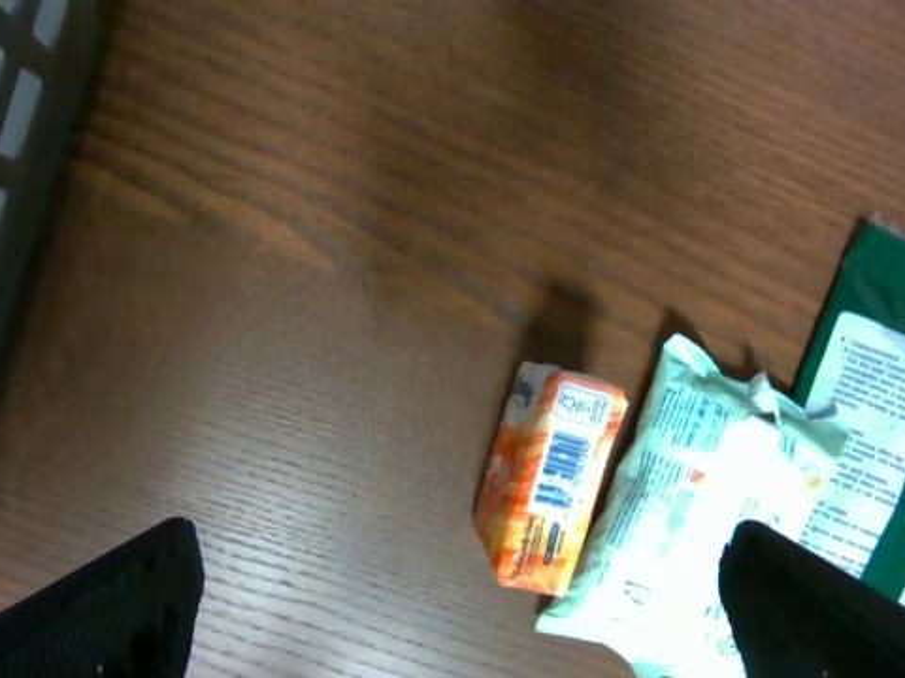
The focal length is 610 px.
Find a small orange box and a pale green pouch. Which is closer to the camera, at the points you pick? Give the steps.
Small orange box: pixel (562, 415), depth ≈ 20.3 cm
Pale green pouch: pixel (730, 460), depth ≈ 23.4 cm
Depths: 20.3 < 23.4
Closer to the camera: small orange box
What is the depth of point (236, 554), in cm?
24.6
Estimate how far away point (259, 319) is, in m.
0.244
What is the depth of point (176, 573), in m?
0.088
